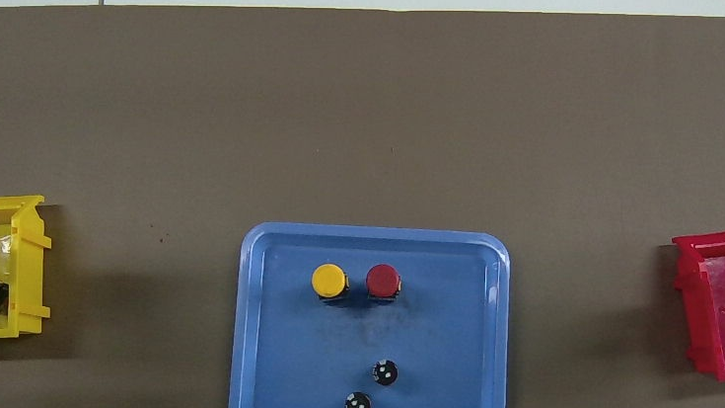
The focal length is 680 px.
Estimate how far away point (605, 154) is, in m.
0.88
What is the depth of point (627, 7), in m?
0.90
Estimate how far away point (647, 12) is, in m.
0.90
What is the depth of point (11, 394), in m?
0.84
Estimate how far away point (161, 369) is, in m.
0.85
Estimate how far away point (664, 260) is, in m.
0.86
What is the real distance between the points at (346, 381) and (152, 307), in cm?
26.4
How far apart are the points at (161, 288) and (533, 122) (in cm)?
52.5
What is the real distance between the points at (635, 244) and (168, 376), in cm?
61.8
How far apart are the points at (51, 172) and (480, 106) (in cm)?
56.5
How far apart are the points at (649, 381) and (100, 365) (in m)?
0.69
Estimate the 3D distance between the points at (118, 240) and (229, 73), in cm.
26.1
